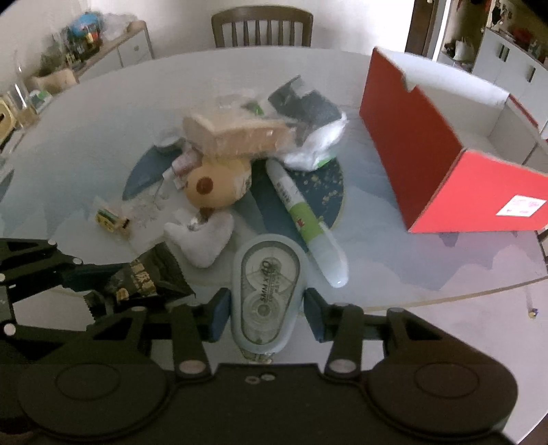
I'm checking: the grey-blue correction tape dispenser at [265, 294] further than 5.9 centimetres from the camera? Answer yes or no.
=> Yes
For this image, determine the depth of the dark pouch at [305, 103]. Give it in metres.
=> 0.235 metres
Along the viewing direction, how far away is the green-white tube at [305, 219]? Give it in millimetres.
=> 210 millimetres
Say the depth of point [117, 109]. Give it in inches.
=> 14.5 inches
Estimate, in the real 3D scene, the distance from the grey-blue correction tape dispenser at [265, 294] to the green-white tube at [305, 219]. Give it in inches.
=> 3.6 inches
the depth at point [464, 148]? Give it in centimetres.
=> 12.7 centimetres
